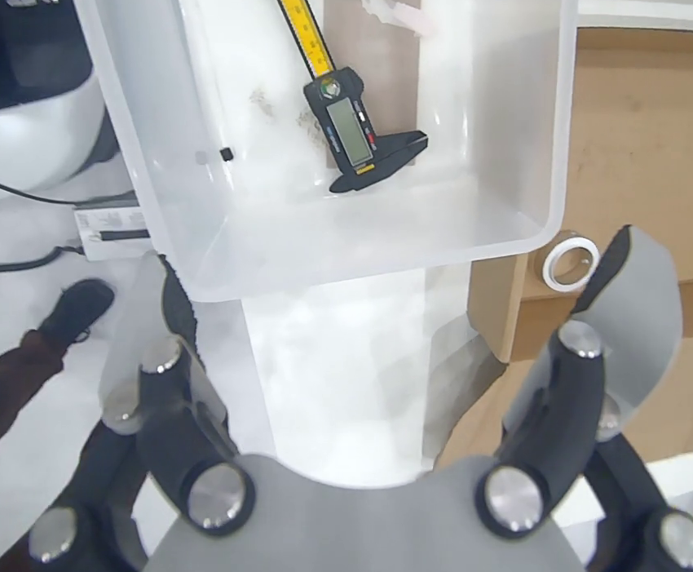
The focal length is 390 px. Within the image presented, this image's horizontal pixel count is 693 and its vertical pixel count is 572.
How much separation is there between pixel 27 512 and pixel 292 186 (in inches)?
73.36

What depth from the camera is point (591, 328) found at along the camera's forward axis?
8.1cm

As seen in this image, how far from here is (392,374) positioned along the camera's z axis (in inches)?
14.33

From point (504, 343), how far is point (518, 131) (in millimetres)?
144

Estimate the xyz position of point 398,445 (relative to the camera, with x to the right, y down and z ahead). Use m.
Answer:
(0.054, 0.161, 0.413)

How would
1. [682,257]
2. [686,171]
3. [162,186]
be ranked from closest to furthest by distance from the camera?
[162,186]
[686,171]
[682,257]

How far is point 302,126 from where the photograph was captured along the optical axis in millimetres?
245

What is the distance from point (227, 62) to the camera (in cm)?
22.3

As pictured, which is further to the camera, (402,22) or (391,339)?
(391,339)

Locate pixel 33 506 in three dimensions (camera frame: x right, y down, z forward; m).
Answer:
(-1.106, 0.782, 1.460)

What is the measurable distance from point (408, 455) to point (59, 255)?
3.321 ft

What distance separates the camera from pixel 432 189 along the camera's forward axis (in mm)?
273

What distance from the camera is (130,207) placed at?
91.5 centimetres

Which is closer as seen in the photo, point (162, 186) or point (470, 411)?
point (162, 186)

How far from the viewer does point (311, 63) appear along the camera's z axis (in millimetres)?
218

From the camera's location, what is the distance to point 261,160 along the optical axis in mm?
255

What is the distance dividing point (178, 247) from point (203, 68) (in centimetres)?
11.8

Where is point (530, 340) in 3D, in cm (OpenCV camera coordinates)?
(14.1, 4.2, 29.6)

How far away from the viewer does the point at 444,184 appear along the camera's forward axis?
0.893 feet

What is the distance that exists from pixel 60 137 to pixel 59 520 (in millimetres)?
726

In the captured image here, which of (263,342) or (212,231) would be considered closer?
(212,231)

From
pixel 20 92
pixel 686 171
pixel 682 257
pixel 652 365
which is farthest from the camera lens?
pixel 20 92

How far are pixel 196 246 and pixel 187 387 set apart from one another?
143 mm
